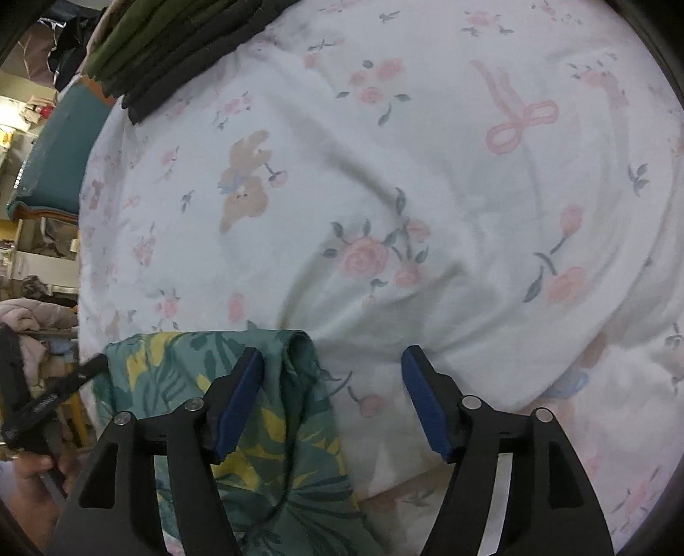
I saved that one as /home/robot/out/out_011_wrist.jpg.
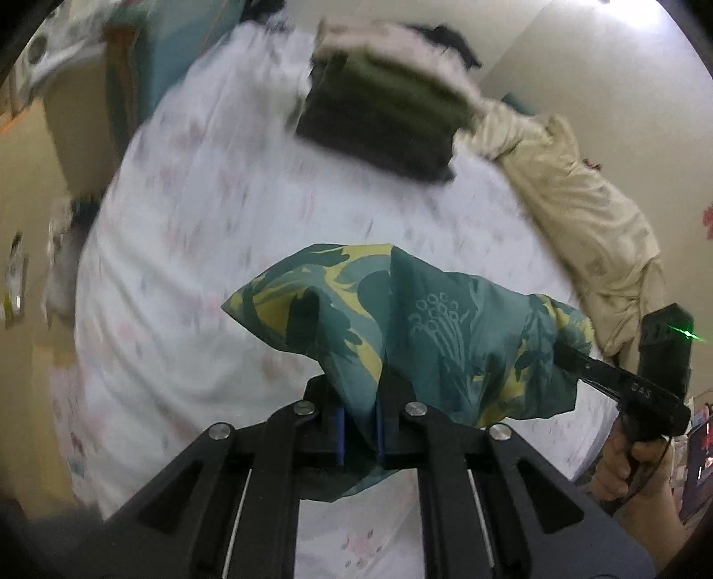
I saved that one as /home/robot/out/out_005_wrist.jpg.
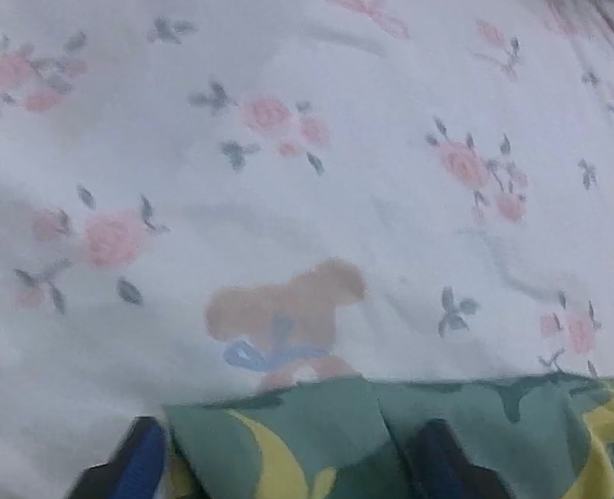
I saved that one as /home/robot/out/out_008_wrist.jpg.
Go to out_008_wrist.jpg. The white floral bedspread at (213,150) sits 15cm from the camera.
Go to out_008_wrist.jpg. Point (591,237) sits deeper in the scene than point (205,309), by 6cm.
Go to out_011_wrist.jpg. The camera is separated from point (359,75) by 14cm.
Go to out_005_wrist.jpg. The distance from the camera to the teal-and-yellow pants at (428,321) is 11cm.
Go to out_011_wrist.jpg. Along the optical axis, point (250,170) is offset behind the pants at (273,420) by 6cm.
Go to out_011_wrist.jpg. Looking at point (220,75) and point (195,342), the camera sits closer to point (195,342).
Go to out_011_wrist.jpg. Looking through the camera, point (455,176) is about 11cm away.
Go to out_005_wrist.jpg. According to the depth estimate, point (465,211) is 52cm from the camera.
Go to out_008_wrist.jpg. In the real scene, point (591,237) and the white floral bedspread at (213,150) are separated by 18cm, point to point.
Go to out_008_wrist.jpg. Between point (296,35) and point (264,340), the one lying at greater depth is point (296,35).
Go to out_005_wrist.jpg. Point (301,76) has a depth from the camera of 52cm.
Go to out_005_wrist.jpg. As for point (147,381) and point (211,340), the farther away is point (211,340).
